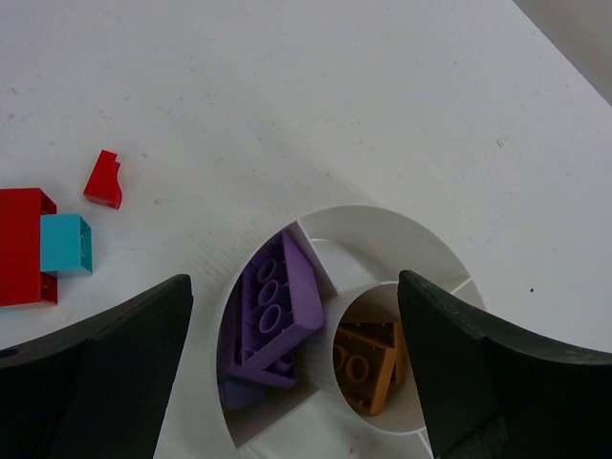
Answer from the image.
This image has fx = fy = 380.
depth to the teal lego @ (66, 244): 0.205 meters
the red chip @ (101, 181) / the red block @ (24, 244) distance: 0.057 meters
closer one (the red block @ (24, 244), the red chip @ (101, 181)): the red block
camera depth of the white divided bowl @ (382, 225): 0.214 meters
